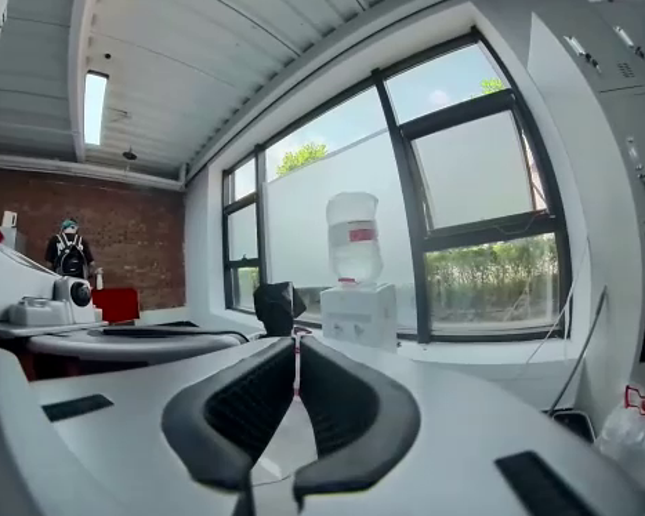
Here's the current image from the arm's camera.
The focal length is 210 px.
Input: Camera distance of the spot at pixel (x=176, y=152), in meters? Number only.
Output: 2.661
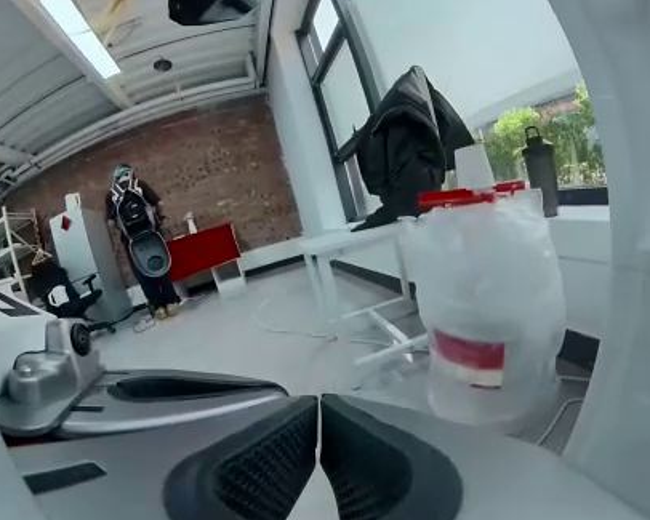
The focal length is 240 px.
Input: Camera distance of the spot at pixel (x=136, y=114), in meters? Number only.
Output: 2.458
